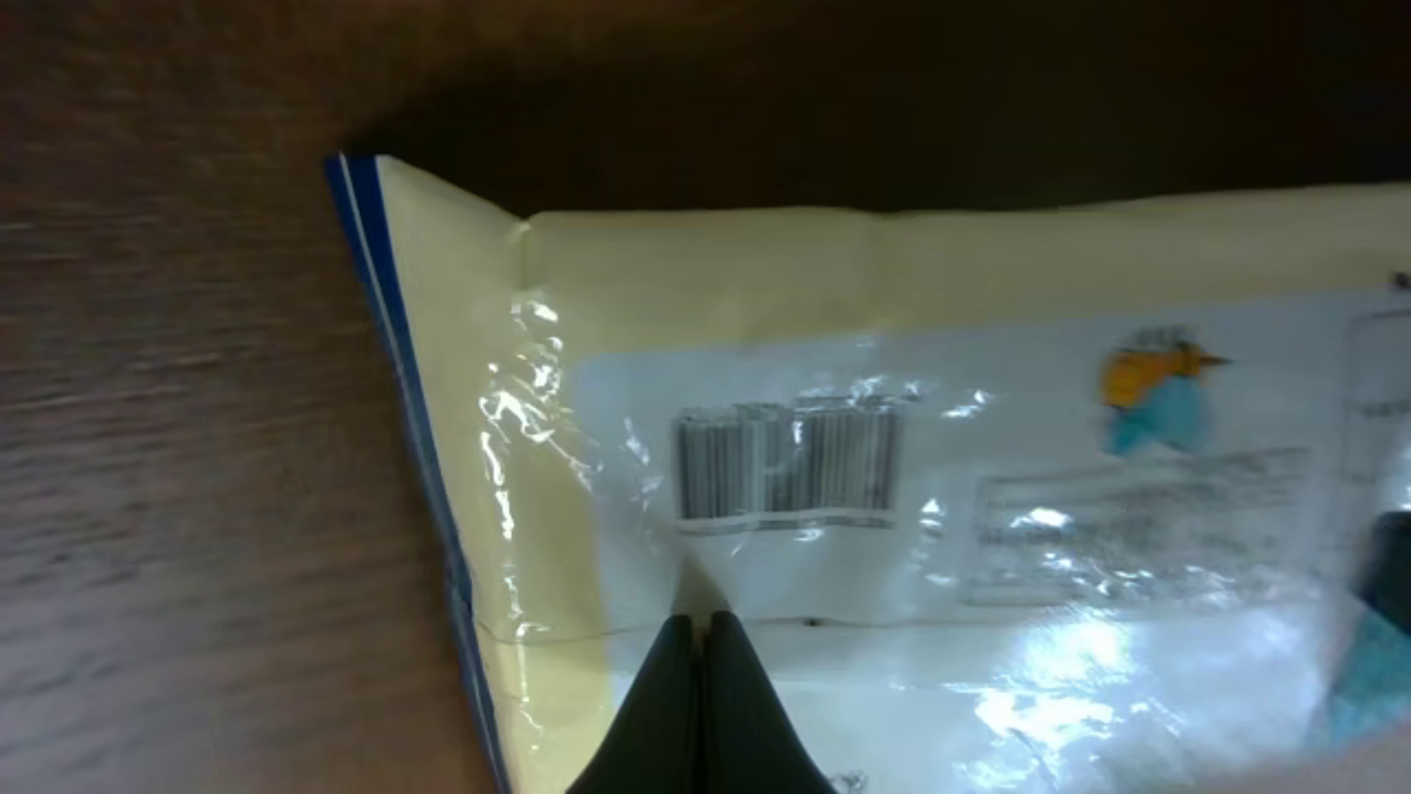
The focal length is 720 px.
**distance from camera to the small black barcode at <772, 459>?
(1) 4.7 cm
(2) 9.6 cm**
2

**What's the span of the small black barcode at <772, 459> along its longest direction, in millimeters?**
30 mm

